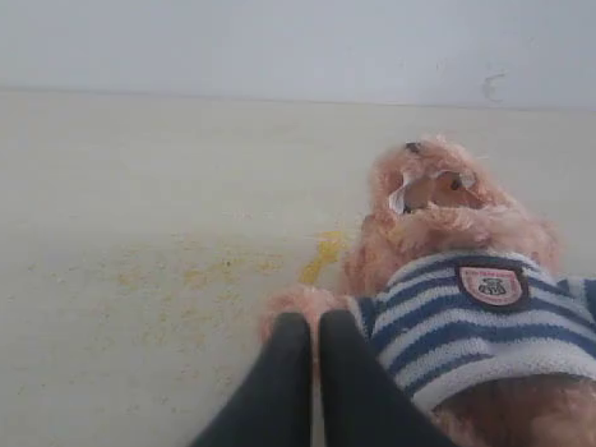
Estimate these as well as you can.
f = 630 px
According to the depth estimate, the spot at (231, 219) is 49.4 centimeters from the camera.
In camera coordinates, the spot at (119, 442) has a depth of 32.6 centimeters.
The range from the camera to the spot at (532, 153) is 59.2 centimeters.
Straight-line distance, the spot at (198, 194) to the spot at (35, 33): 28.4 centimeters.
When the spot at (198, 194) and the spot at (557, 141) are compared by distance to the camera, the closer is the spot at (198, 194).
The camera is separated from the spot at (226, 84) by 66.8 centimeters.
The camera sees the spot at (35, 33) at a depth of 64.9 centimeters.
